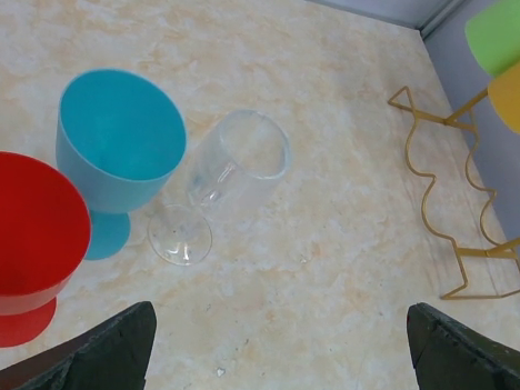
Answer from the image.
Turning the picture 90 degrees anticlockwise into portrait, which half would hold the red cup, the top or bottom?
Bottom
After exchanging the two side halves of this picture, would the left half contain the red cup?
No
